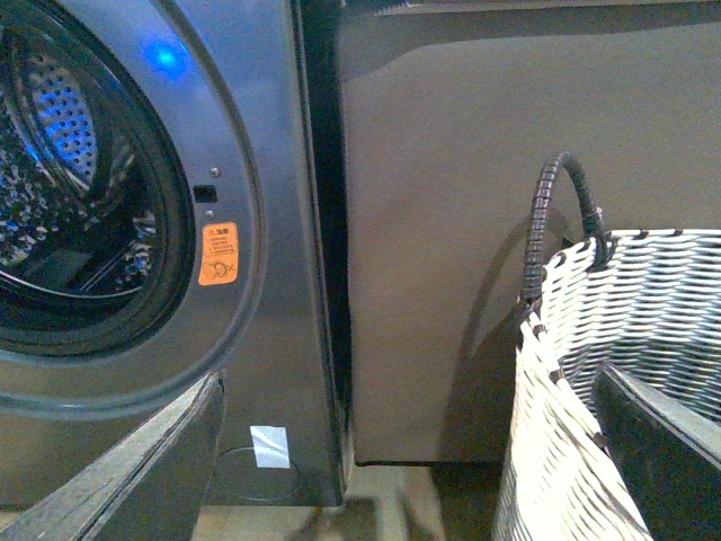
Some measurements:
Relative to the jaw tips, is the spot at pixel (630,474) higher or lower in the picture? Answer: Lower
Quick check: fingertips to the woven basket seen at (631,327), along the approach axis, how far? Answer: About 27.0 centimetres
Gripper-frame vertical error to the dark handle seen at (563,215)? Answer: Down 7.7 centimetres
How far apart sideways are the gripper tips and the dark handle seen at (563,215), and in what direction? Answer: Right 16.5 centimetres
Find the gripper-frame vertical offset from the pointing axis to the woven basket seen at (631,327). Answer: Down 18.7 centimetres
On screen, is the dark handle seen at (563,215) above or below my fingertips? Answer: Above
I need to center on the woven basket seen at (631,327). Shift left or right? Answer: Right
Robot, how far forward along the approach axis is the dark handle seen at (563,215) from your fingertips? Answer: About 28.3 centimetres
